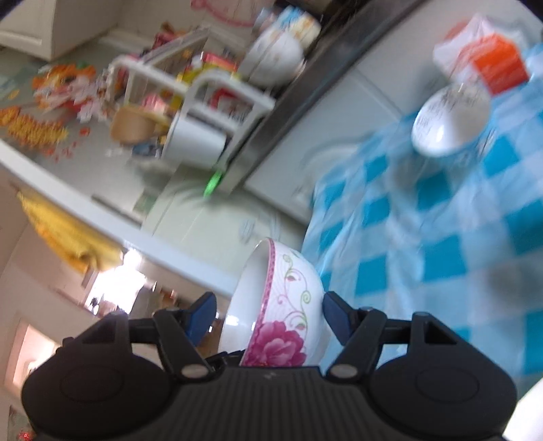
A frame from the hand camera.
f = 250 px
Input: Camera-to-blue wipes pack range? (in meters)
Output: I don't see any blue wipes pack in this image.
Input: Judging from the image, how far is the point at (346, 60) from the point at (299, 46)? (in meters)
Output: around 0.107 meters
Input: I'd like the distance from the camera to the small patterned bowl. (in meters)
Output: around 0.243 meters
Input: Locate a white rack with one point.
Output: (203, 95)
